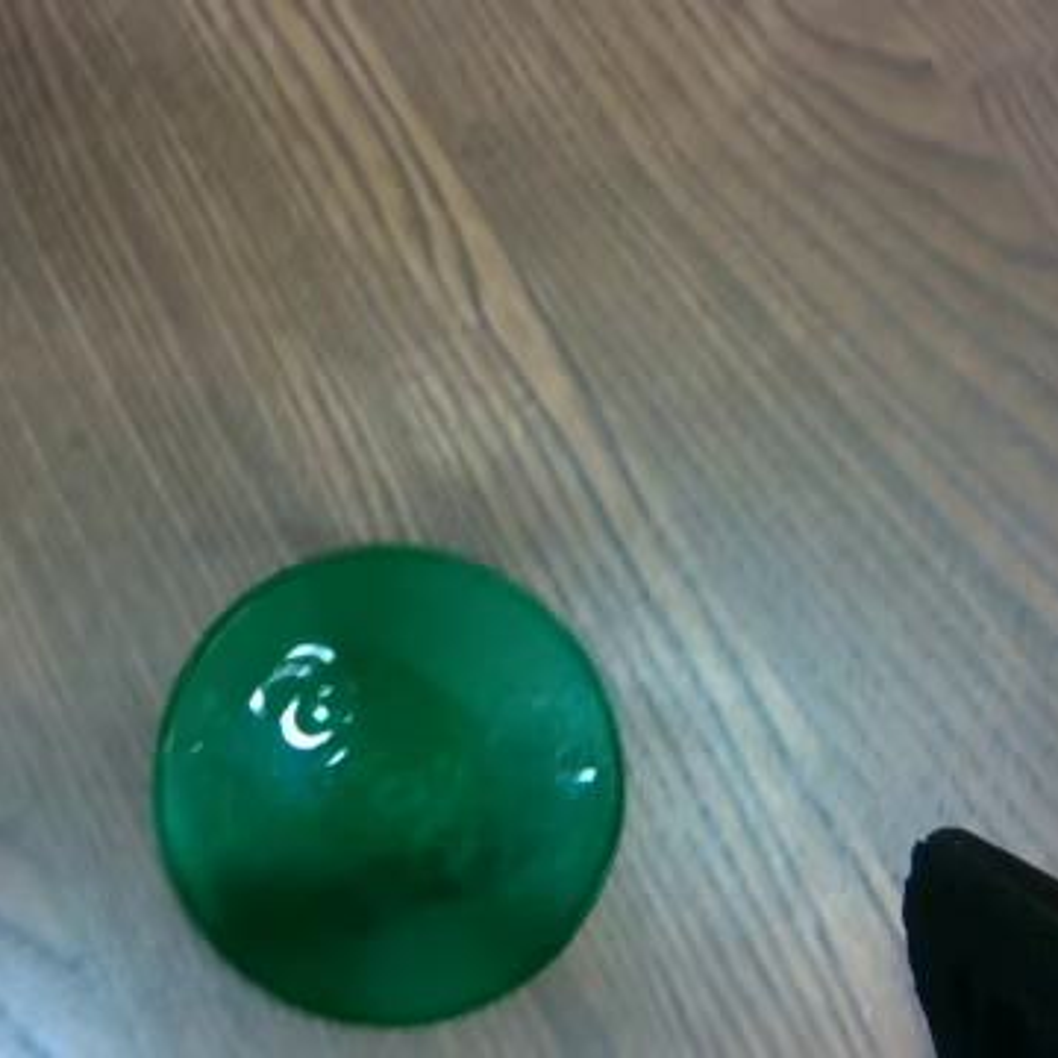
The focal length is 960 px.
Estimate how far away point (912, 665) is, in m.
0.218
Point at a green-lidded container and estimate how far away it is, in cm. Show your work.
Position in the image: (392, 762)
Endpoints: (154, 786), (621, 786)
Size in pixels = 621 − 154 = 467 px
Actual size ≈ 6.4 cm
Distance = focal length × actual size / size in pixels = 960 × 6.4 / 467 = 13.2 cm
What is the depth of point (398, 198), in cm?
23.4
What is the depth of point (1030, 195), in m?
0.237
